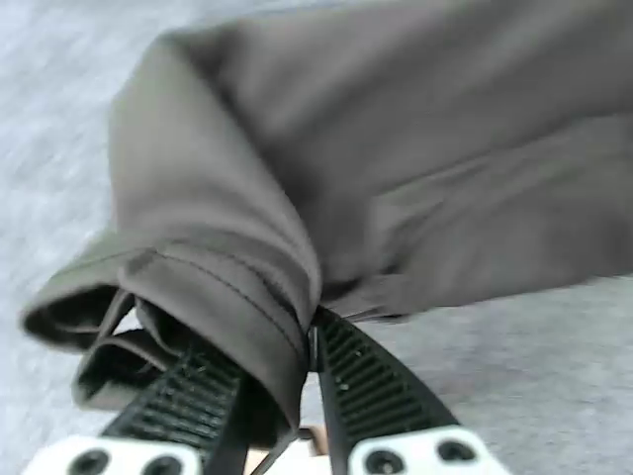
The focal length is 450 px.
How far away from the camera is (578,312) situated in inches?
9.50

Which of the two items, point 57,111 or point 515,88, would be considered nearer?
point 515,88

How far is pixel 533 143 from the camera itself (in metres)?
0.194

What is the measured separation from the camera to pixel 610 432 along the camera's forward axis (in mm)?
270

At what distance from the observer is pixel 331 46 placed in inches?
6.85

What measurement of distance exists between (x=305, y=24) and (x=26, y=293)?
0.659 feet

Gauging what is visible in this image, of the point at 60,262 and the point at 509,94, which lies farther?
the point at 60,262

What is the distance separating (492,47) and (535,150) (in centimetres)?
4.9

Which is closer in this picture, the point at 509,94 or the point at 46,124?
the point at 509,94

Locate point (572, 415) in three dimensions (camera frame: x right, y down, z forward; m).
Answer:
(0.156, 0.107, 0.266)

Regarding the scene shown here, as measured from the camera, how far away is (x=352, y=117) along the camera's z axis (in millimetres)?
186

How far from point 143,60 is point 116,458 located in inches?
6.66

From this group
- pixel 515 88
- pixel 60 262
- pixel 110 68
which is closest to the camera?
pixel 515 88

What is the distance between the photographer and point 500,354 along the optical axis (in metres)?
0.252

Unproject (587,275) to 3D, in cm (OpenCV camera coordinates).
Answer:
(13.0, 1.9, 20.9)

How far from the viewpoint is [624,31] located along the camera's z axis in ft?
0.569

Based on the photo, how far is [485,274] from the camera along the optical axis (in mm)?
208

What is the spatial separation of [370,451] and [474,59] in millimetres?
156

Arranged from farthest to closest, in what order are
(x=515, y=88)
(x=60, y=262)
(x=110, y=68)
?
1. (x=60, y=262)
2. (x=110, y=68)
3. (x=515, y=88)

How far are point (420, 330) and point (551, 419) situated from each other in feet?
0.334

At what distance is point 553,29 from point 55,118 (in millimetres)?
215

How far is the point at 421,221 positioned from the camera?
20.3 cm

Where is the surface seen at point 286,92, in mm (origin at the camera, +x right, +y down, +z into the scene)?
(-8, -57, 181)
